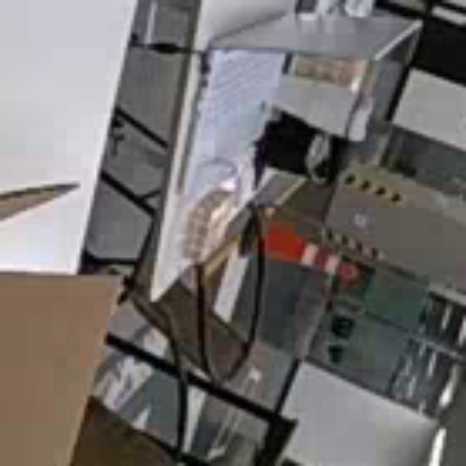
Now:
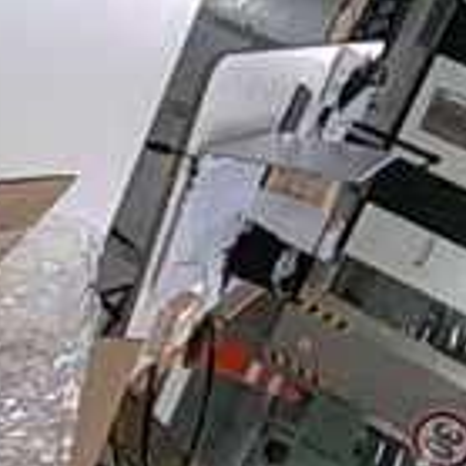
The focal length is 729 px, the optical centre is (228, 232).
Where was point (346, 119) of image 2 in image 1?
out of view
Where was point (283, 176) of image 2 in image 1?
[306, 59]
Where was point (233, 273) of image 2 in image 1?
[266, 164]
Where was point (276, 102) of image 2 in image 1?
out of view
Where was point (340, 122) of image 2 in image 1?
out of view
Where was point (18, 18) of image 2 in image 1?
out of view
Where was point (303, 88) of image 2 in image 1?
out of view
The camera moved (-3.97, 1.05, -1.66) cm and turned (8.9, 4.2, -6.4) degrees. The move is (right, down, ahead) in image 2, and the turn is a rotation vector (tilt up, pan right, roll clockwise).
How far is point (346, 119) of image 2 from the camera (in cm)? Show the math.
In image 1: out of view, so can't triangulate
Depth ≈ 175.2 cm
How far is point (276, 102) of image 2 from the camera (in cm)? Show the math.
In image 1: out of view, so can't triangulate
Depth ≈ 130.8 cm
